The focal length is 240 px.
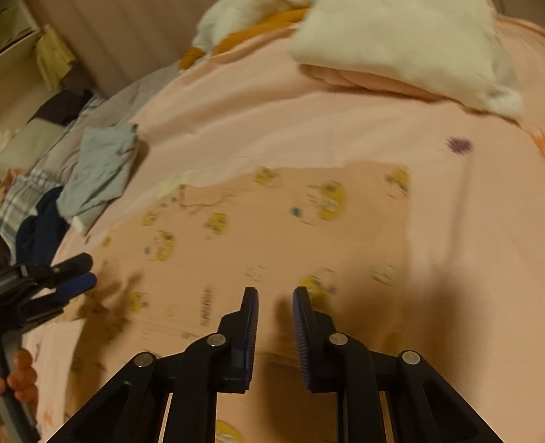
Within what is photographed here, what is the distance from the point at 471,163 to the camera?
14.0cm

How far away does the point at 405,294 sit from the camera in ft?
0.383

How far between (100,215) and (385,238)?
1.684 feet

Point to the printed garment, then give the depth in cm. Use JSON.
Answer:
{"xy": [275, 231], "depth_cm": 18.7}

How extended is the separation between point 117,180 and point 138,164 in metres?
0.063

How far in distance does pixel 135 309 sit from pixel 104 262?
140 millimetres

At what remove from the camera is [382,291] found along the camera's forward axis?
0.124 meters

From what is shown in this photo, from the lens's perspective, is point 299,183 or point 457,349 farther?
point 299,183

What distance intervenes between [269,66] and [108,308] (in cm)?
40.1

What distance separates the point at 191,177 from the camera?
1.003ft

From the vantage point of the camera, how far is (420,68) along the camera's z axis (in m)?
0.176

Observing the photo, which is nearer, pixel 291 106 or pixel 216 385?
pixel 216 385

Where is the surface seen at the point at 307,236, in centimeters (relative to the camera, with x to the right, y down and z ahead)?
(2.5, 1.1, 17.1)

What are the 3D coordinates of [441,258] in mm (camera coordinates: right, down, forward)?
(101, 21, 117)

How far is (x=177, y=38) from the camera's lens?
2.852 feet

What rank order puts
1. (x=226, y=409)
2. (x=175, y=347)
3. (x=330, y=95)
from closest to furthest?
(x=226, y=409), (x=175, y=347), (x=330, y=95)

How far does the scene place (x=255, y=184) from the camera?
229mm

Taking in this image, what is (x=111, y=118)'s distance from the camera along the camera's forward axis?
74.7 centimetres
